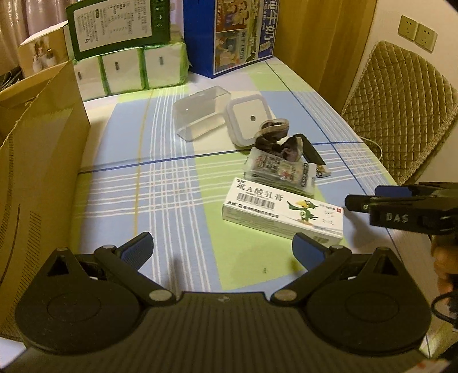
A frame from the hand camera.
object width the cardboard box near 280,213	5 cm
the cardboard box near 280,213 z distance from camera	20 cm
